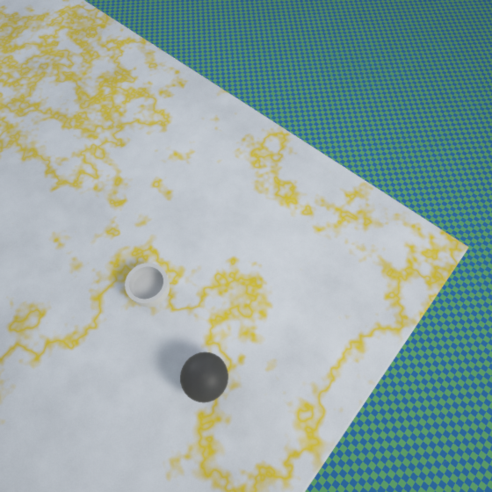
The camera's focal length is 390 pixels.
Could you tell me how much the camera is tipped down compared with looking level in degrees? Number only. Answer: 65
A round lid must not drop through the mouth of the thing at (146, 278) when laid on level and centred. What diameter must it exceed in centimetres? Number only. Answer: 3.2
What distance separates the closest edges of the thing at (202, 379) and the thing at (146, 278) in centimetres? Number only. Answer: 6.2
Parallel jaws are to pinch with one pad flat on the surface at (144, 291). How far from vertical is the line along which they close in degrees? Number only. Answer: 0
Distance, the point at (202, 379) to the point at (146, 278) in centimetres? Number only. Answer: 12.0
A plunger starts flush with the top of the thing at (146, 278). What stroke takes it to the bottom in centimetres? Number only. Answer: 1.3
